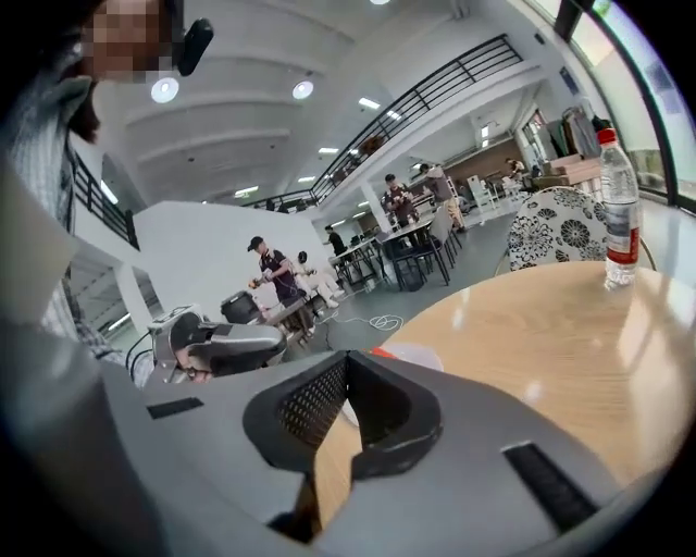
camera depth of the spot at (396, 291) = 2.2 meters
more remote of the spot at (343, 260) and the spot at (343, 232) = the spot at (343, 232)
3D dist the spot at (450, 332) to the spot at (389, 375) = 0.2 meters
